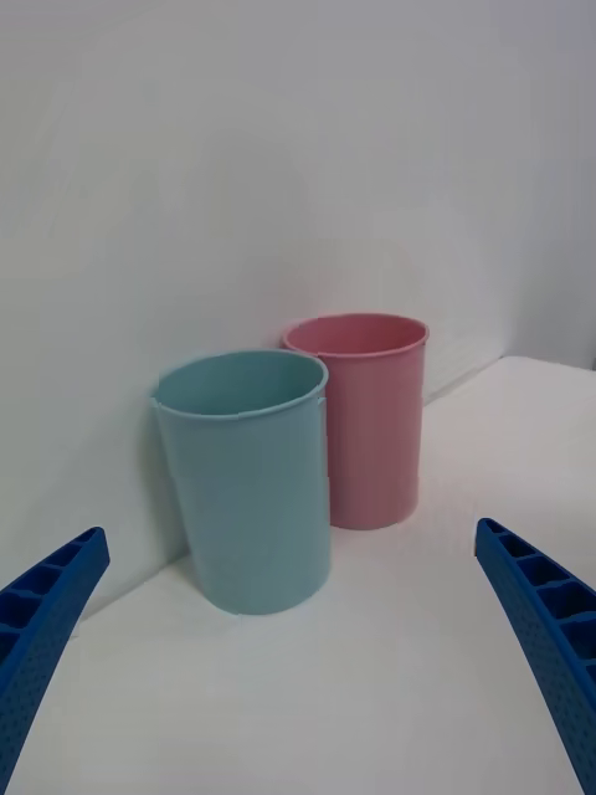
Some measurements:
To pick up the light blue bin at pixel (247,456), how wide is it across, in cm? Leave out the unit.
14.4
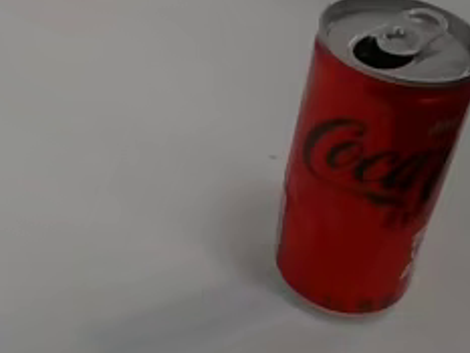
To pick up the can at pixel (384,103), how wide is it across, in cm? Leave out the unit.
4.8
